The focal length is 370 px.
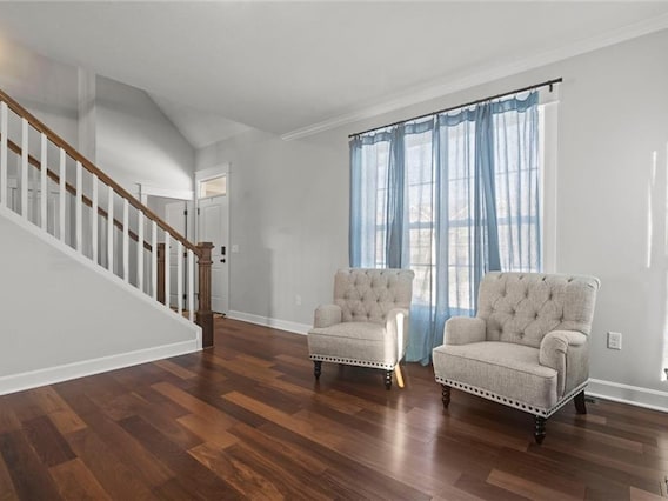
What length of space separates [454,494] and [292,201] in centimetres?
371

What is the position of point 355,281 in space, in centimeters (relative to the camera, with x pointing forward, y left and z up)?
(345, -21, -29)

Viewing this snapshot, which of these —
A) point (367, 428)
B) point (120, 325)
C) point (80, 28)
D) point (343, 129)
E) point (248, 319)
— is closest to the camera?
point (367, 428)

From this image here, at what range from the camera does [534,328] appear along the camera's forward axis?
2424 millimetres

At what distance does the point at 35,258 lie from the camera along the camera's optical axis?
277 cm

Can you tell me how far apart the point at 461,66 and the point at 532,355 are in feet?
7.54

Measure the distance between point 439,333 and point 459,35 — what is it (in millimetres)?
2362

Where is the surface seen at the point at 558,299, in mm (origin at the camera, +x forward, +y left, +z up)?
(2389, -1476, -322)

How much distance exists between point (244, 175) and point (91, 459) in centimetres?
416

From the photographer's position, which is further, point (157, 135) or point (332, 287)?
point (157, 135)

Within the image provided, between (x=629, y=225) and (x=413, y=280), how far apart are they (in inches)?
63.9

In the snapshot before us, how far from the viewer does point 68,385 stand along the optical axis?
280 centimetres

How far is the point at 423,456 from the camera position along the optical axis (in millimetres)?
1829

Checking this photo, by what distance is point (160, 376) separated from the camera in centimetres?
297

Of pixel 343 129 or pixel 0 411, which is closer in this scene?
pixel 0 411

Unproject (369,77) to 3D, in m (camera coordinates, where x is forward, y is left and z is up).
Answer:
(3.21, -0.32, 1.52)

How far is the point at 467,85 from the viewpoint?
3171 millimetres

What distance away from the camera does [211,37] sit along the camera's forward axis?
2602 millimetres

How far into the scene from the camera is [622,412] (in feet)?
7.60

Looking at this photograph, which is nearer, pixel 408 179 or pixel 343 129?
pixel 408 179

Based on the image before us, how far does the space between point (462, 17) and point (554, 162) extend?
49.6 inches

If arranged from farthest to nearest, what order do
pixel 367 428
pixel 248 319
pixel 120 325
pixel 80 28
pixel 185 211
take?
pixel 185 211 > pixel 248 319 > pixel 120 325 > pixel 80 28 > pixel 367 428

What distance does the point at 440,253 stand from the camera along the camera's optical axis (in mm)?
3257
